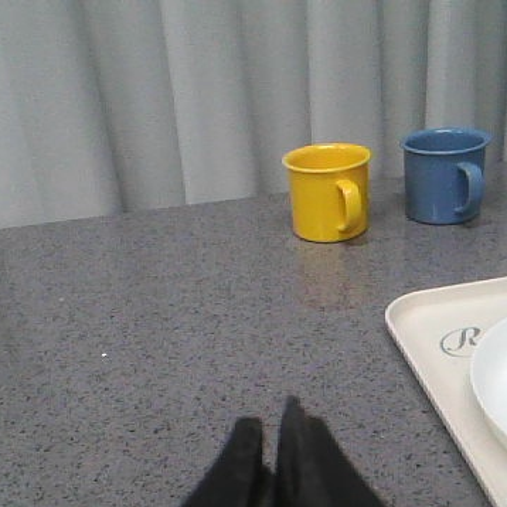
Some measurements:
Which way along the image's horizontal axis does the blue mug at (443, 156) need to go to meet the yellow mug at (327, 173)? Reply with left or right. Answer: left
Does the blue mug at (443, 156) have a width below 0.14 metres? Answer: Yep.
